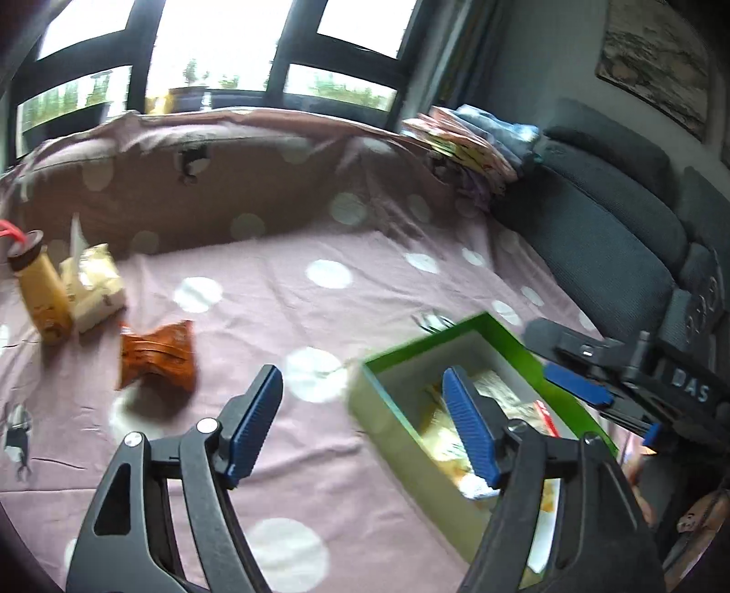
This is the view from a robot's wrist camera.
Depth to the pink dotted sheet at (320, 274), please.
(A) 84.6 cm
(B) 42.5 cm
B
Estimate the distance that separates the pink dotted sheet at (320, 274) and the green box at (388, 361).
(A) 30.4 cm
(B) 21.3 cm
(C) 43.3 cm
B
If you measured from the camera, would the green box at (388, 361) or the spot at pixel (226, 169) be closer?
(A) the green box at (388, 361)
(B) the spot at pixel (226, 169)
A
